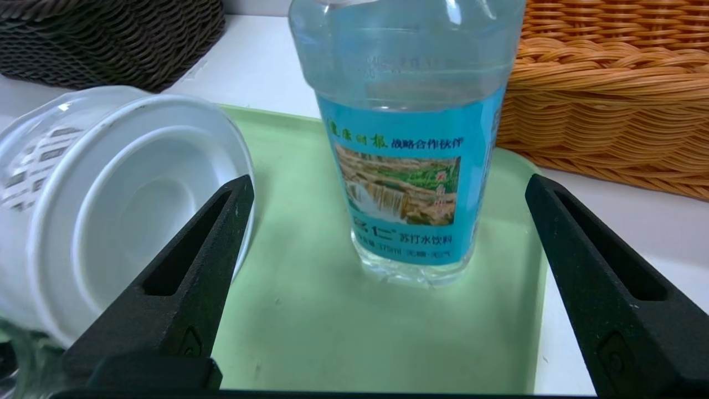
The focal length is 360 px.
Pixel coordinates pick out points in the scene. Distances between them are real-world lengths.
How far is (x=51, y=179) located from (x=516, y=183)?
0.706 feet

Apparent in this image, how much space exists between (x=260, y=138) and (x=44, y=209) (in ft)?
0.603

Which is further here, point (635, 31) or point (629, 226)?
point (635, 31)

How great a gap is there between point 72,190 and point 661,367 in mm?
152

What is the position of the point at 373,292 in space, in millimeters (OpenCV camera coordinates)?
(8, 45, 186)

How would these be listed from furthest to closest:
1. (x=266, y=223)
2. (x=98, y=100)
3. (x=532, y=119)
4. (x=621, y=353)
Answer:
(x=266, y=223) > (x=532, y=119) > (x=98, y=100) > (x=621, y=353)

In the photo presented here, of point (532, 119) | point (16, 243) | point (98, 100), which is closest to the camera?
point (16, 243)

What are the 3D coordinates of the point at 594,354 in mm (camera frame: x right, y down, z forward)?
(57, 36, 86)

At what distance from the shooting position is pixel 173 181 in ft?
0.480

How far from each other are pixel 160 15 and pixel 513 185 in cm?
31.0

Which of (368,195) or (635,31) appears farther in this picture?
(635,31)

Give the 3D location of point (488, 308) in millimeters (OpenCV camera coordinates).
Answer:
(63, 50, 173)

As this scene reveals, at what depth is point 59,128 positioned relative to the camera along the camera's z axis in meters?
0.122

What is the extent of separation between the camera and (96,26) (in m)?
0.256

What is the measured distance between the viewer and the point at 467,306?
0.573 feet

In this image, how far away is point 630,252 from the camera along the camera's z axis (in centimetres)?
8.8

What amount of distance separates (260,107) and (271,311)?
7.48 inches

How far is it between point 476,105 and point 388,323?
117mm

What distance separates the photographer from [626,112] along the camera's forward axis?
15.2cm

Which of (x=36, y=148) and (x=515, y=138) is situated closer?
(x=36, y=148)

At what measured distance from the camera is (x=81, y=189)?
0.359 feet

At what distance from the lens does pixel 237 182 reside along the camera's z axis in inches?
4.74

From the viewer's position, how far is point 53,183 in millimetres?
105
